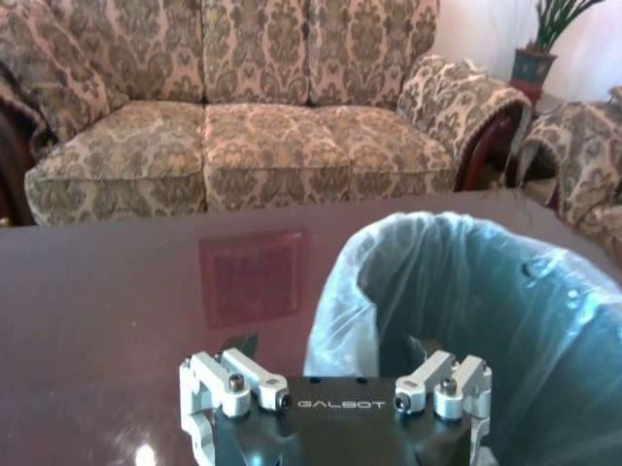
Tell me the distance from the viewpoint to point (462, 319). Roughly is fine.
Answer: around 30 centimeters
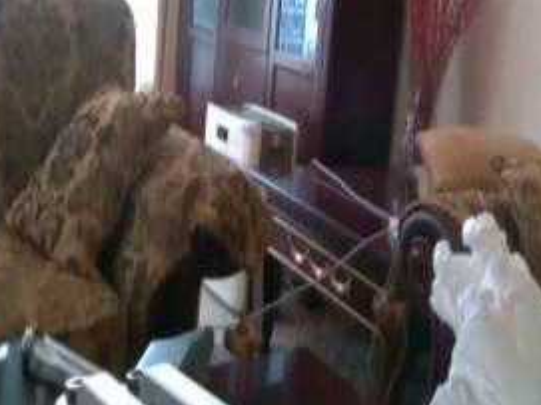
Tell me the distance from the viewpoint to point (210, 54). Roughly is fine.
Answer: around 378 centimeters
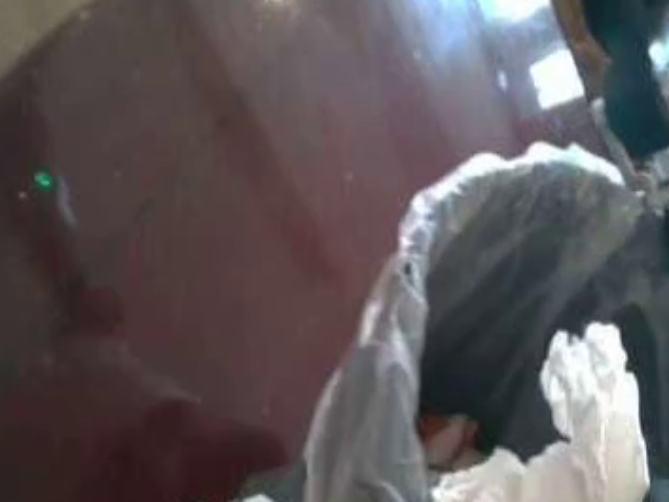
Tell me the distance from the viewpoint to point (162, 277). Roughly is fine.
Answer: around 49 centimeters
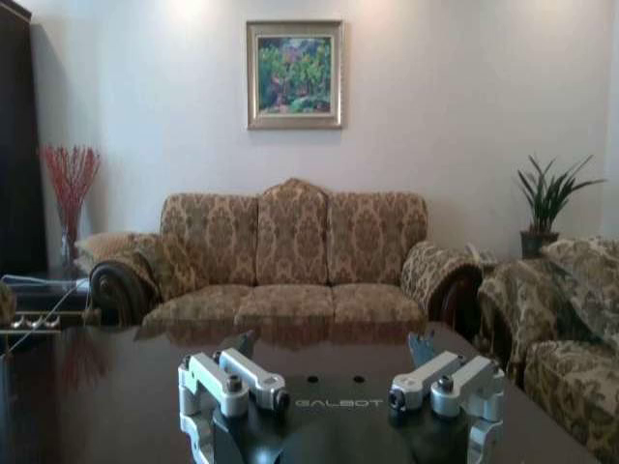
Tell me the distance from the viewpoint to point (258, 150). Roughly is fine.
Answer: around 270 centimeters
